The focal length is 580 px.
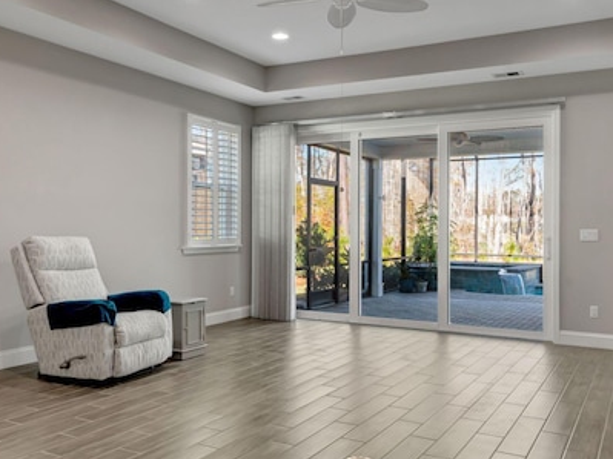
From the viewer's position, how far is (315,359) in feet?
16.8

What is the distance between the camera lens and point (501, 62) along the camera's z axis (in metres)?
5.43

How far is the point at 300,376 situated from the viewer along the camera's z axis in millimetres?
4569

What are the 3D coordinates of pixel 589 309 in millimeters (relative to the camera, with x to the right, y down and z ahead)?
(2755, 778, 5557)

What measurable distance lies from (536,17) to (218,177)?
155 inches

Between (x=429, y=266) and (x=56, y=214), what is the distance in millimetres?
3912

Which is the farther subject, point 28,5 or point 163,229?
point 163,229

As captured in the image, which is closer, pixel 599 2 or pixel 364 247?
pixel 599 2

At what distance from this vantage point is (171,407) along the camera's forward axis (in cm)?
383

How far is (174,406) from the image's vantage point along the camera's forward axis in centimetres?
386

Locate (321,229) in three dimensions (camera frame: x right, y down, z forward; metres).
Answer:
(0.20, 0.00, 7.37)

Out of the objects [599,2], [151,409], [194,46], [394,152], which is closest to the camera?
[151,409]

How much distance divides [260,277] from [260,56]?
8.87 ft

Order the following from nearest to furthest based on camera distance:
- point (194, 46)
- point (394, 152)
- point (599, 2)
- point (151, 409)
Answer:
point (151, 409), point (599, 2), point (194, 46), point (394, 152)

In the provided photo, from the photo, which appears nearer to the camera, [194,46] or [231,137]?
[194,46]

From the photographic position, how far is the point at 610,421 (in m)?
3.44

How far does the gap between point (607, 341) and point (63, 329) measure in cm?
476

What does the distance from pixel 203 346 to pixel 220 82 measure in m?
2.81

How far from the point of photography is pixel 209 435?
3.33 m

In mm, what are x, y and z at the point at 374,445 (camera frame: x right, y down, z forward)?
(362, 1142, 3127)

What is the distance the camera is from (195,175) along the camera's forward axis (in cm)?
672

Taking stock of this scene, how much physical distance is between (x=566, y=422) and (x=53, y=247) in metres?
3.89

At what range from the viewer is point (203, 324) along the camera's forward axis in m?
5.39
